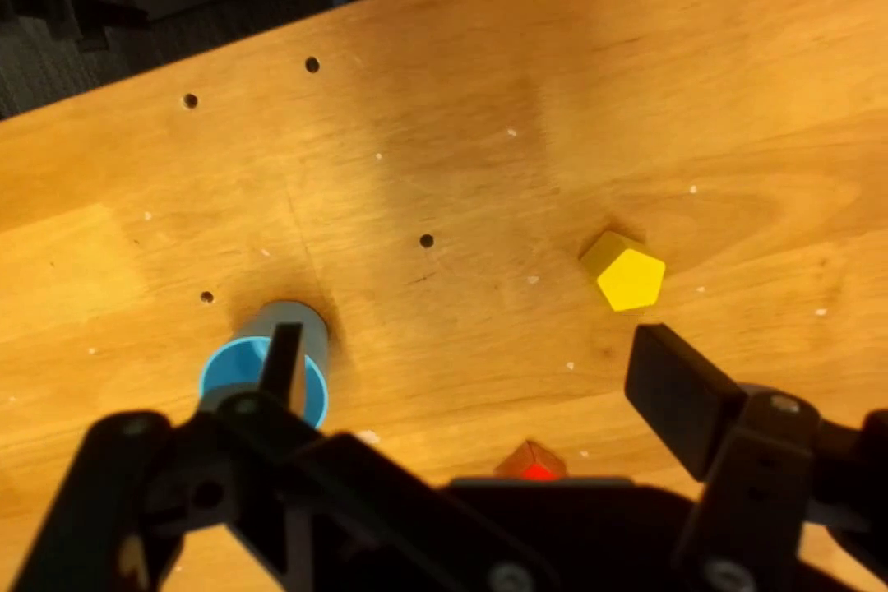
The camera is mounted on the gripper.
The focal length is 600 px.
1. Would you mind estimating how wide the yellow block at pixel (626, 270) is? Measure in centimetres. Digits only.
3.6
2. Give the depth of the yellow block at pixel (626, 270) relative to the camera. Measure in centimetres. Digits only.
37.8
